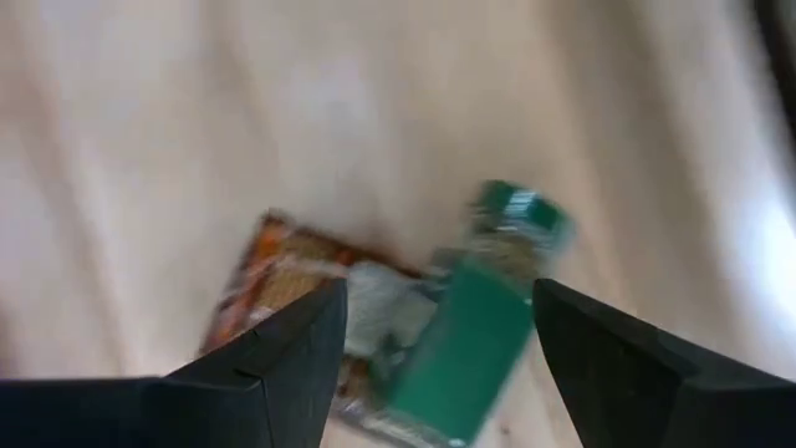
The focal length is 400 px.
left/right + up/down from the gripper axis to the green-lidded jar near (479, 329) It's 0.7 inches to the right and 1.3 inches down in the gripper's frame.
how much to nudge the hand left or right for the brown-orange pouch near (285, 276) Roughly 2.5 inches to the left.
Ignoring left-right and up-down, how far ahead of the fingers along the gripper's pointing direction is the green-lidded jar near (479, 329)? About 1.2 inches, forward only.
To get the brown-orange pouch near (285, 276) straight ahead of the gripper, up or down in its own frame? It's down.
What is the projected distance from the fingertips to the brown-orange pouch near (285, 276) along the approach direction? 2.6 inches along the approach axis.
